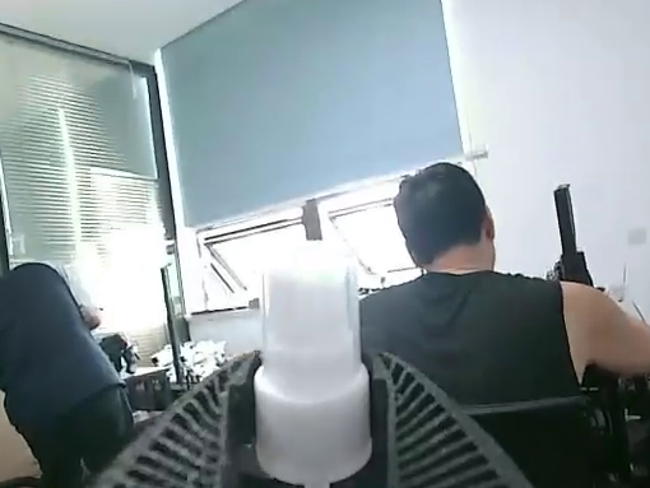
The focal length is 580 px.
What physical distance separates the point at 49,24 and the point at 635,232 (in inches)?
106.33

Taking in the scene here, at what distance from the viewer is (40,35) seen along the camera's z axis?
2921 millimetres

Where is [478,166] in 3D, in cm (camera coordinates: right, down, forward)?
(55.7, -28.2, 209.1)

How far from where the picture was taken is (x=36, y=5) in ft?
8.85

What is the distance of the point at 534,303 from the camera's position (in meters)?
0.86

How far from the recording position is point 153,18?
288.1 cm

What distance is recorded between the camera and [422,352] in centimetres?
87.9

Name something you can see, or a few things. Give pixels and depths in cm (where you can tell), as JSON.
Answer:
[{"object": "grey-blue roller blind", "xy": [310, 89], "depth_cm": 258.7}, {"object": "white wall", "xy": [611, 116], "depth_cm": 181.6}, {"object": "wide window", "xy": [267, 250]}]

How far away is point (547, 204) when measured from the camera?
6.423ft

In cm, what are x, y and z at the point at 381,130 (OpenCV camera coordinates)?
(23.2, -46.2, 237.0)

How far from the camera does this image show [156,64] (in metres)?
3.26

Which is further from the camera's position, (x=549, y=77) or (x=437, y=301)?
(x=549, y=77)

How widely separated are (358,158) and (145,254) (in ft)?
4.39

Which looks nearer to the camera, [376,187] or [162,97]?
[376,187]

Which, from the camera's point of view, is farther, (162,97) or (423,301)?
(162,97)

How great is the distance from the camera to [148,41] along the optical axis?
121.15 inches

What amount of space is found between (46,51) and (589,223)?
103.05 inches

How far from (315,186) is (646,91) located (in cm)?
134.7
